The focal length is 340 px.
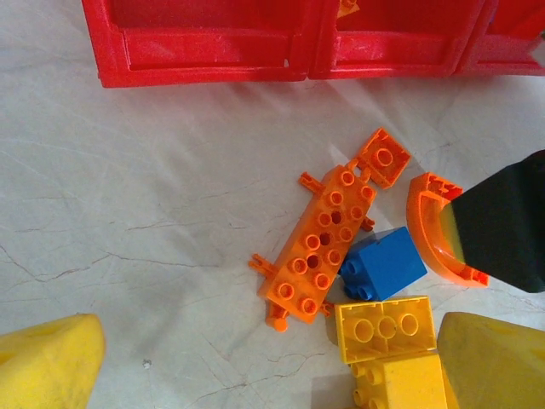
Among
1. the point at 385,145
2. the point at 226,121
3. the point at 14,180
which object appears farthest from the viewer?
the point at 385,145

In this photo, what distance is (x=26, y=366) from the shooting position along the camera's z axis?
0.213 feet

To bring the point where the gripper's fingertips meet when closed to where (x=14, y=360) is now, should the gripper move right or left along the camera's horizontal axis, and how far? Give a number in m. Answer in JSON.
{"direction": "left", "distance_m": 0.051}

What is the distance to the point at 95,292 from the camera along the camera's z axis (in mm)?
174

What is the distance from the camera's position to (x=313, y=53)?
0.201m

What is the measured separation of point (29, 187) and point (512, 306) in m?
0.337

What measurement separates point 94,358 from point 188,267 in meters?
0.102

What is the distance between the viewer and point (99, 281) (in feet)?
0.577

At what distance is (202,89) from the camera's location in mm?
218

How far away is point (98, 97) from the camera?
19.7 centimetres

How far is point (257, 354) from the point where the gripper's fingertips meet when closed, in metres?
0.112

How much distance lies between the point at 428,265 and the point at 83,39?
272 millimetres

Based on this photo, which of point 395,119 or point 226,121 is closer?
point 226,121

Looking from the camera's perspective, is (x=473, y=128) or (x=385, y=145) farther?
(x=473, y=128)

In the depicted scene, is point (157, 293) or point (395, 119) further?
point (395, 119)

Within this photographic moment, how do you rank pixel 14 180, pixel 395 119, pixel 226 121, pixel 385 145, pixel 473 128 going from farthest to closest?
1. pixel 473 128
2. pixel 395 119
3. pixel 385 145
4. pixel 226 121
5. pixel 14 180

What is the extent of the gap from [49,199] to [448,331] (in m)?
0.191

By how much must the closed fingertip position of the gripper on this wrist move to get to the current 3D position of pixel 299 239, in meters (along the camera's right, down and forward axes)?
(0.018, -0.015, 0.102)

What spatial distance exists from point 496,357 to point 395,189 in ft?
0.609

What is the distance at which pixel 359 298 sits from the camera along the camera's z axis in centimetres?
20.7

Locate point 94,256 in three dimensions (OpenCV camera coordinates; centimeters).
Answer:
(-9.3, 2.7, 17.8)

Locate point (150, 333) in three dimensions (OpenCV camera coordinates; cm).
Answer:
(-6.3, 6.8, 17.8)

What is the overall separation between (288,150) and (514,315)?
216 millimetres

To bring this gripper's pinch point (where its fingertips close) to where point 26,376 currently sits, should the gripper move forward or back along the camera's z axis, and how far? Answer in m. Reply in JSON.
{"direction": "back", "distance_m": 0.028}

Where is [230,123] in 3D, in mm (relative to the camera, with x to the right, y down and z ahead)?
(-24, -53, 218)

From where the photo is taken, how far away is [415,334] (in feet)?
0.663

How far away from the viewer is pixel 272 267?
0.654 ft
